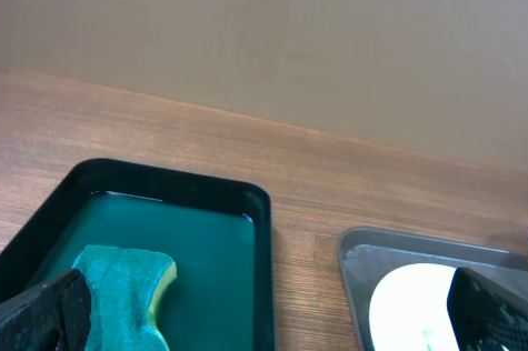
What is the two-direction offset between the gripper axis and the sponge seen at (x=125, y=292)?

95 mm left and 111 mm down to line up with the sponge seen at (x=125, y=292).

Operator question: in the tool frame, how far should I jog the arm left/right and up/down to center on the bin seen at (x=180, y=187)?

In the gripper's own frame, pointing the fingers straight at the bin seen at (x=180, y=187) calls for a shift of 87 mm left and 108 mm down.

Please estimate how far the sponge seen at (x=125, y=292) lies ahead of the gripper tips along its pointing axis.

Estimated 104 mm.

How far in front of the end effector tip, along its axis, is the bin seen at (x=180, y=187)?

237 mm in the pointing direction.

